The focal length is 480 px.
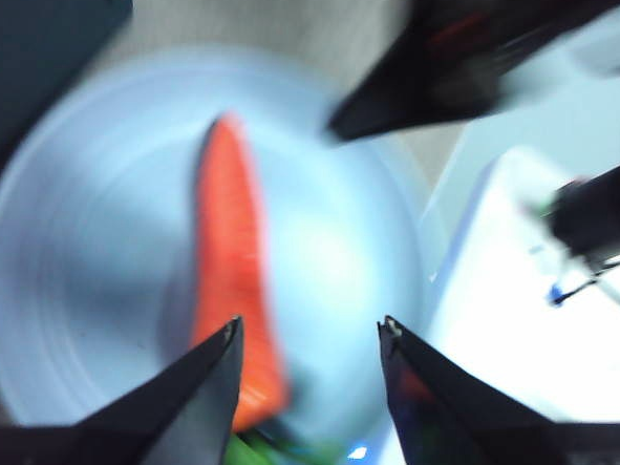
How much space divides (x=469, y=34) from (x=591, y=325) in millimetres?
283

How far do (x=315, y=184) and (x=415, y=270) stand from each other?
8.5 cm

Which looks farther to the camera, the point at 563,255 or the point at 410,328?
the point at 563,255

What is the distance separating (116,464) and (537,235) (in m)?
0.363

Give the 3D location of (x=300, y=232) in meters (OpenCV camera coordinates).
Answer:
(-0.006, 0.000, 0.278)

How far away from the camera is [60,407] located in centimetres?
20.7

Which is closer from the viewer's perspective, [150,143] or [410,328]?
[150,143]

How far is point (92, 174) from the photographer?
248 millimetres

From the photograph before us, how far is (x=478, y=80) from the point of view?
6.75 inches

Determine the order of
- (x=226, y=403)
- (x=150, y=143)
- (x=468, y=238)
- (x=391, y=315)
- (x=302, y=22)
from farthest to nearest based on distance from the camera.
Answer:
(x=302, y=22) → (x=468, y=238) → (x=391, y=315) → (x=150, y=143) → (x=226, y=403)

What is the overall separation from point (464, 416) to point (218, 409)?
0.173 feet

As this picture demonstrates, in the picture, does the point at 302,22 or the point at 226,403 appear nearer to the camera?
the point at 226,403

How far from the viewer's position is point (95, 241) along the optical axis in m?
0.237

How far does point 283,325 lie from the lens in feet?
0.854

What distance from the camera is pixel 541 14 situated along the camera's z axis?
0.504ft

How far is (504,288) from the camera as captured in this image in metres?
0.340

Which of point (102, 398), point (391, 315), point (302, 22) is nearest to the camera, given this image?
point (102, 398)

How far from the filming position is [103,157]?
0.253 metres

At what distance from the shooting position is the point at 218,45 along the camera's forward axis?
325 millimetres

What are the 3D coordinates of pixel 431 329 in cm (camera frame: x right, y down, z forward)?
(7.7, 6.1, 29.9)

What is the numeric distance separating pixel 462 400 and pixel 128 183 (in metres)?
0.215

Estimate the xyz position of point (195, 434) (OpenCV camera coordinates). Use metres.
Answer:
(-0.022, 0.039, 0.092)

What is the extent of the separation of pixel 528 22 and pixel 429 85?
3.8cm
